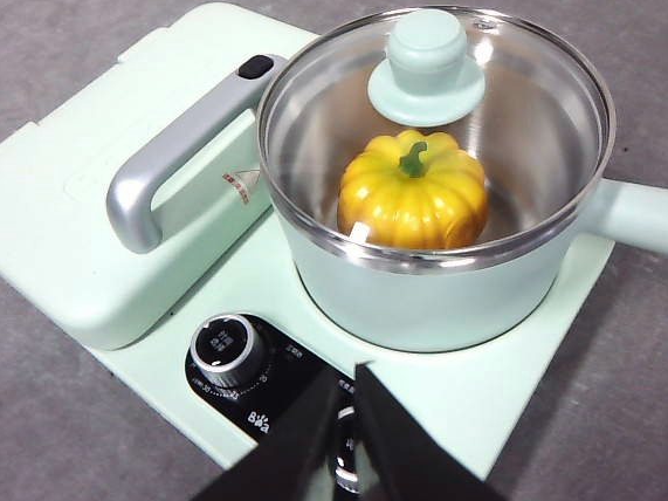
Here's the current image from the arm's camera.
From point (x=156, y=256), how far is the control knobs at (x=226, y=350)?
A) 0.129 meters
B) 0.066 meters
B) 0.066 meters
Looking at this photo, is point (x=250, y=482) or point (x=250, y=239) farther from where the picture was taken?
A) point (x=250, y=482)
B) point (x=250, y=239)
B) point (x=250, y=239)
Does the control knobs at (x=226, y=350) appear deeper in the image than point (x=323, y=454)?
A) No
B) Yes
B) Yes
